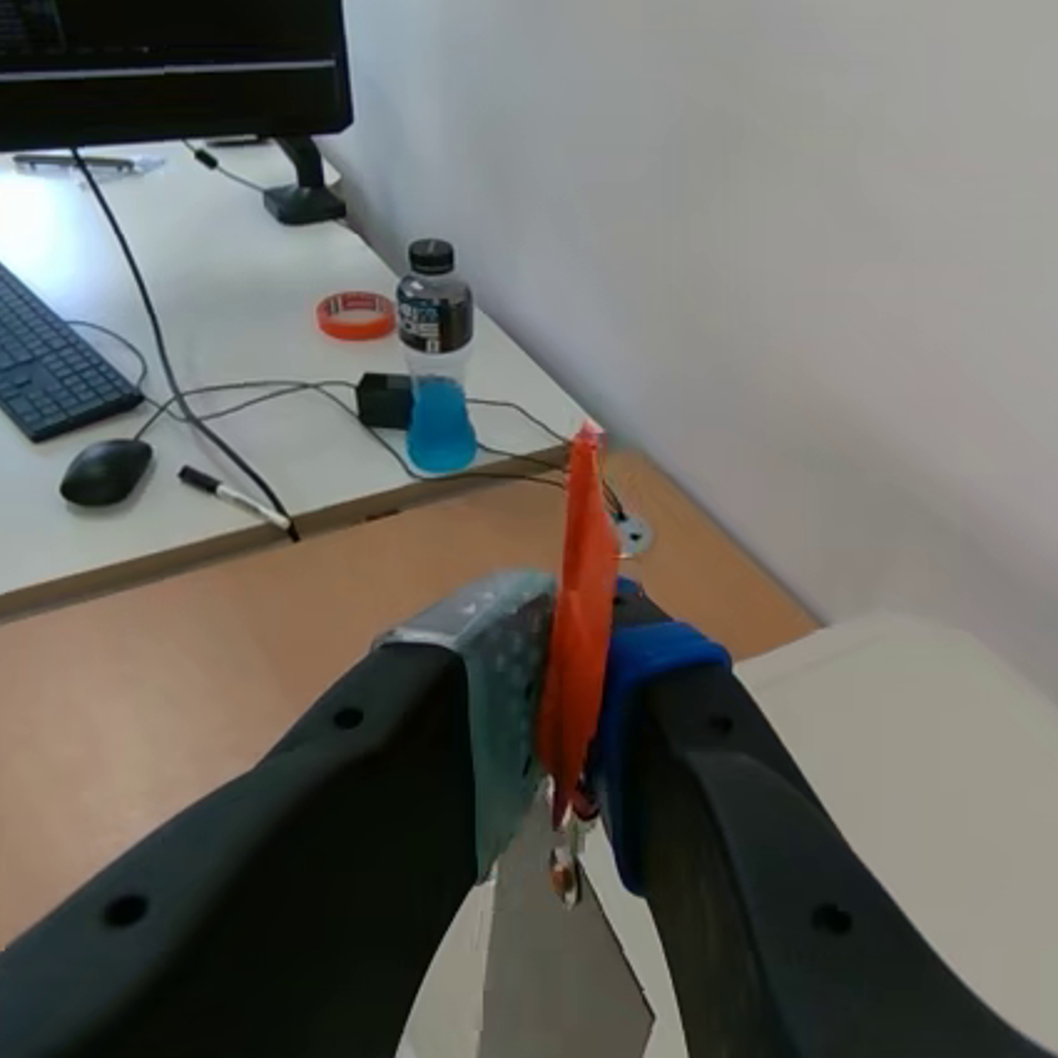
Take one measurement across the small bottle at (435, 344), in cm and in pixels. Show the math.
True span ≈ 22.8 cm
Endpoints: (432, 239), (440, 471)
Span in the image = sqrt((440 - 432)^2 + (471 - 239)^2) = 232 px
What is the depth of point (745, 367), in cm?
87.7
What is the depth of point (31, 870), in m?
0.640
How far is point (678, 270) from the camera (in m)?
0.914
